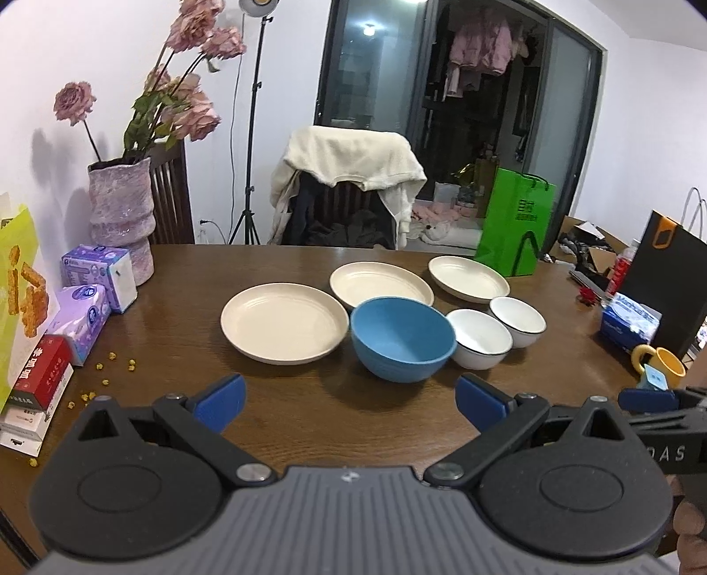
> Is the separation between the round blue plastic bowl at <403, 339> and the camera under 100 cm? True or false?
true
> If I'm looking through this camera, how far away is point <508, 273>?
0.824 m
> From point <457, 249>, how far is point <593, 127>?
1.814 m
